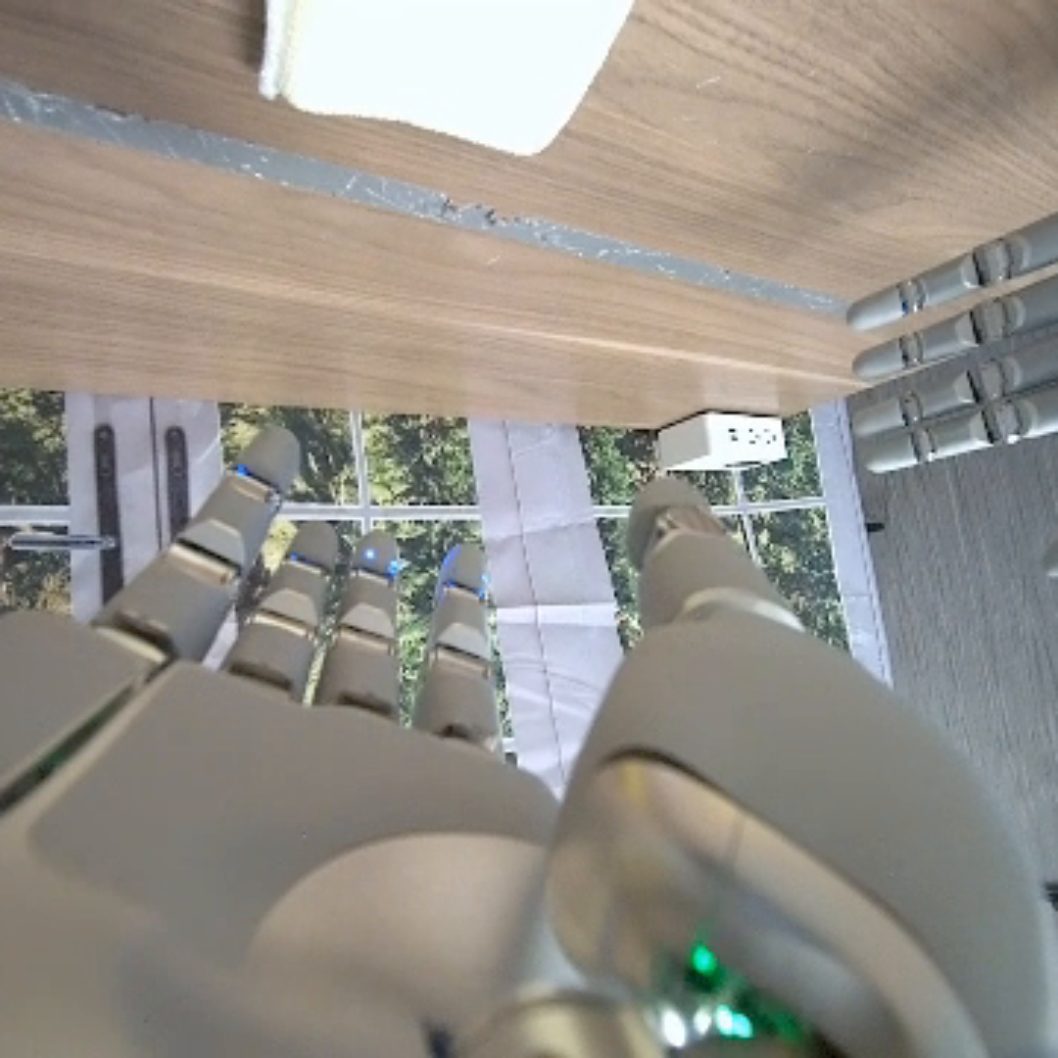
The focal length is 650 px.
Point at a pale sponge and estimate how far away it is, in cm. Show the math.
Pixel: (471, 69)
Opposite edges: (263, 77), (592, 77)
Apparent size = 592 - 263 = 329 px
Real size ≈ 10.8 cm
Distance from the camera = focal length · real size / apparent size = 650 · 10.8 / 329 = 21.3 cm
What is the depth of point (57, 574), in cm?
43.7
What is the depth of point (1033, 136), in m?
0.321
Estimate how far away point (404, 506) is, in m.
0.585
